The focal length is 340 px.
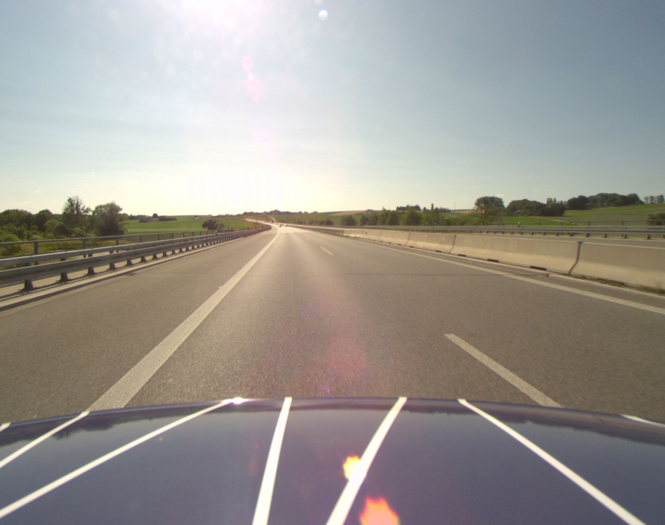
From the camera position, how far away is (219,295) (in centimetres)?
797

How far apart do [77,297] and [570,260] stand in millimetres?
12287

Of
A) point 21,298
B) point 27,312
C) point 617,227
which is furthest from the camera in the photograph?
point 617,227

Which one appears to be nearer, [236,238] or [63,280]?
[63,280]

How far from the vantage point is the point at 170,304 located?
7.15 m

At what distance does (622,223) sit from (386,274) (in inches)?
890

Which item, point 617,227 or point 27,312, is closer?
point 27,312

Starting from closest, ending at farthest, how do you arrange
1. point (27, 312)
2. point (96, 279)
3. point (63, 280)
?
point (27, 312) < point (63, 280) < point (96, 279)

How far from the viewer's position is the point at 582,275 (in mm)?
8710

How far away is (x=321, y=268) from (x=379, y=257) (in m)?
4.17

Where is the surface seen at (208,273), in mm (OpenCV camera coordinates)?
(-4446, 390, 11588)

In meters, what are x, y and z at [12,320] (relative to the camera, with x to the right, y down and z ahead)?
(-6.26, 1.15, 5.97)

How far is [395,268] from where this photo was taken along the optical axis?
40.1 ft

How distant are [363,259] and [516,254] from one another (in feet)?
19.6

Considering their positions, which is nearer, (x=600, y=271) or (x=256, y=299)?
(x=256, y=299)

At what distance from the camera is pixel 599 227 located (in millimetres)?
25506

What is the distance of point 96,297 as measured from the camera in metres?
7.89

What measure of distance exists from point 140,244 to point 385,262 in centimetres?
1186

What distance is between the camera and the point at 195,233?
25.6 meters

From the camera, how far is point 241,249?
22551 mm

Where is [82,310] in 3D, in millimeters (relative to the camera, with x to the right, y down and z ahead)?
(-5265, 1023, 6600)

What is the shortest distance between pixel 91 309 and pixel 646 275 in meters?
11.1

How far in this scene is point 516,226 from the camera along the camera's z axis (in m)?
33.8
